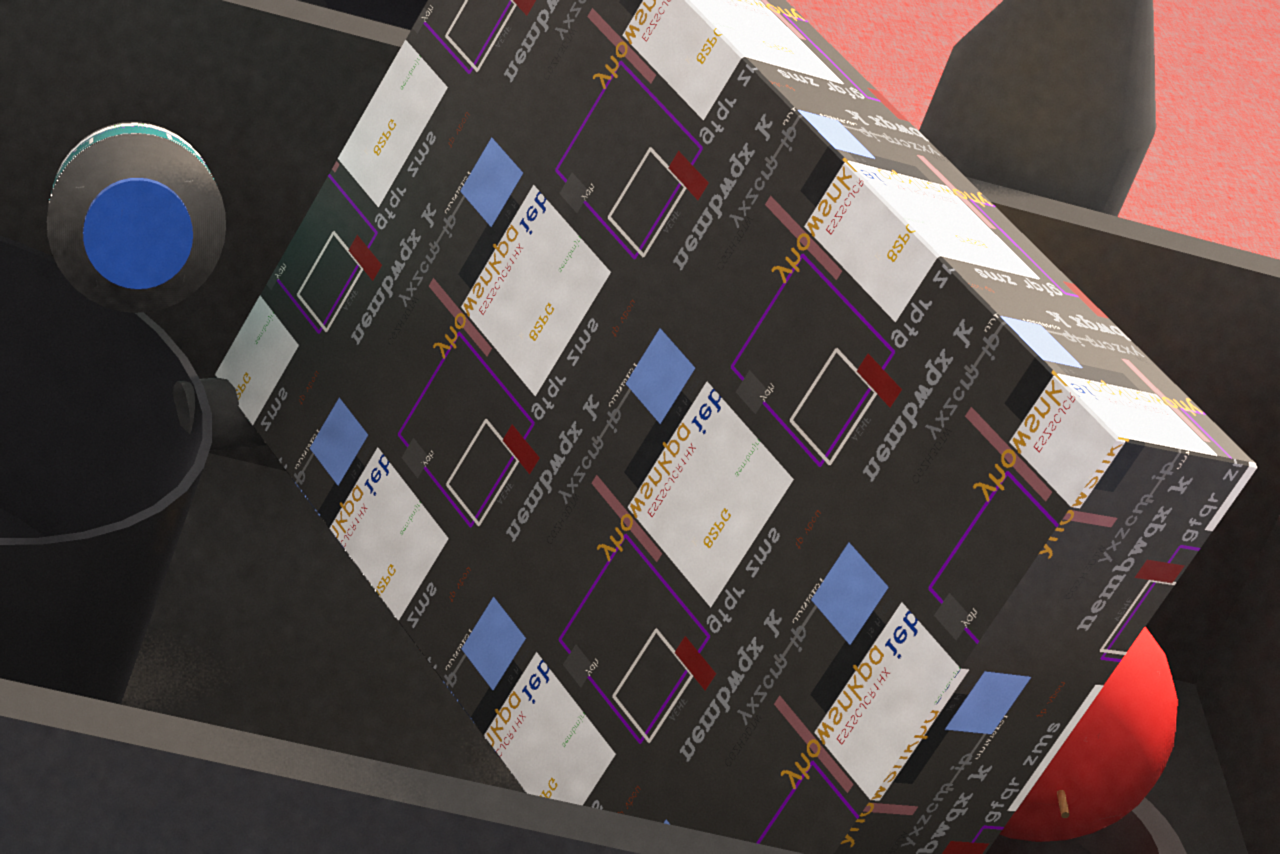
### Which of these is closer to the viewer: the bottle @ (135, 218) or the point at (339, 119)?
the bottle @ (135, 218)

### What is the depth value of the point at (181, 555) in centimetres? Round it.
roughly 121 cm

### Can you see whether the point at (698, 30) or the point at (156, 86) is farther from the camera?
the point at (156, 86)

